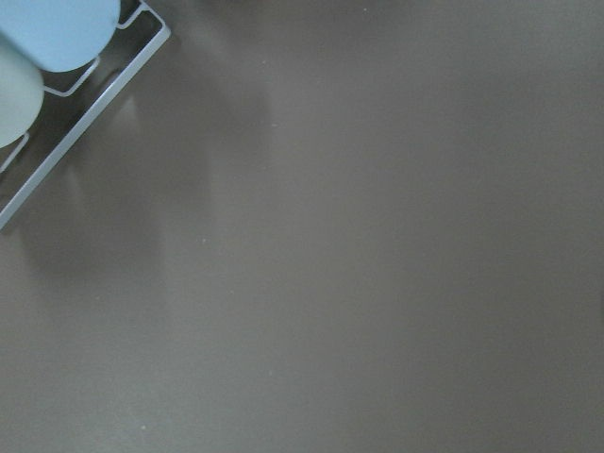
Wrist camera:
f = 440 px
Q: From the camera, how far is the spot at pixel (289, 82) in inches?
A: About 14.3 inches from the camera.
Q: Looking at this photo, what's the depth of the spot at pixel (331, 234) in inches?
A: It's 14.3 inches away.
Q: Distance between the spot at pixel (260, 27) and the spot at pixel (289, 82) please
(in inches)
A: It's about 2.0 inches.
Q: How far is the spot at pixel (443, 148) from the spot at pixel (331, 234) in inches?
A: approx 4.5 inches
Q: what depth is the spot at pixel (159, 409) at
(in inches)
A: Approximately 14.7 inches.
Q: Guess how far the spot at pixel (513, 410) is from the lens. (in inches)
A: It's 14.0 inches away.
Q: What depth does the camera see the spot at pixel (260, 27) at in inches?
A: The camera is 14.3 inches from the spot at pixel (260, 27).
